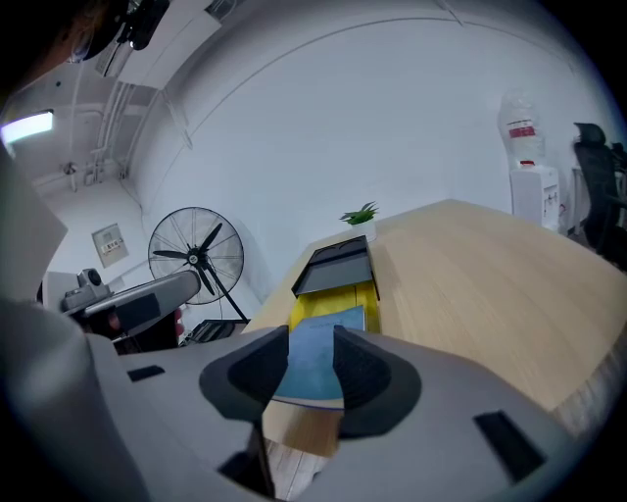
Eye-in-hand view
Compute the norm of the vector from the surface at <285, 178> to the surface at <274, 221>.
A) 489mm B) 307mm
B

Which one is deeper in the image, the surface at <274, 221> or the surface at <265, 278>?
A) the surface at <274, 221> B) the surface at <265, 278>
B

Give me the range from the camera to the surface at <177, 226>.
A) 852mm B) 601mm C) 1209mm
A

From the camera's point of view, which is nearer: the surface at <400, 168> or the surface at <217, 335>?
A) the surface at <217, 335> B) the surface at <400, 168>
B

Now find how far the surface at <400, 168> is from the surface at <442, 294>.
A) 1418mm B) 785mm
B

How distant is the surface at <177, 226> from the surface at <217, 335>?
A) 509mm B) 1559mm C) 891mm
B

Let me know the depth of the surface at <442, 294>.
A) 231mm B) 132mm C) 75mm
A

